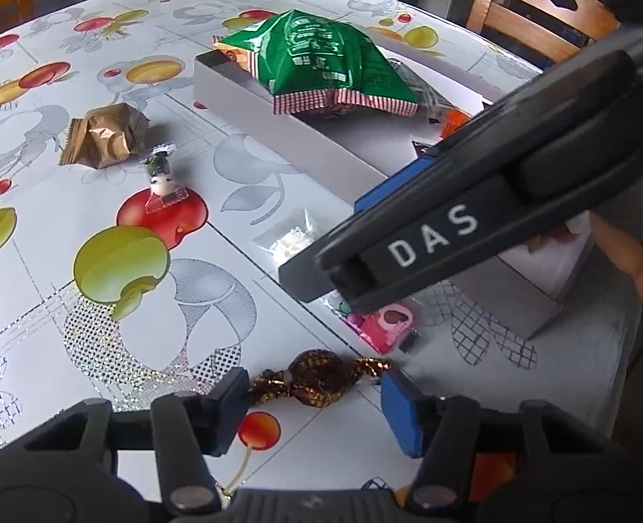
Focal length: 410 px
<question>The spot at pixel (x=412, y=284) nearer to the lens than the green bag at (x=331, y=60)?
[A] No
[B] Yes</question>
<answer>B</answer>
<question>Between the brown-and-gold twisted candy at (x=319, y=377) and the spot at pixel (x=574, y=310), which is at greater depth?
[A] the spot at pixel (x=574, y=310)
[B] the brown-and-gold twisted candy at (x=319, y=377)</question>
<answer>A</answer>
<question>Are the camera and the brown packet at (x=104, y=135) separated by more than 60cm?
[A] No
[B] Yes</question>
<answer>A</answer>
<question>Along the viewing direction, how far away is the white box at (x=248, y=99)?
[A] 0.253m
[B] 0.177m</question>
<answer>A</answer>
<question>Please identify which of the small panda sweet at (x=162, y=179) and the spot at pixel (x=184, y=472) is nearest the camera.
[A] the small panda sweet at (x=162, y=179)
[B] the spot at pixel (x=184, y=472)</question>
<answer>B</answer>
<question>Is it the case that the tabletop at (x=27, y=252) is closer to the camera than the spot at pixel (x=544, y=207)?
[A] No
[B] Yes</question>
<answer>A</answer>
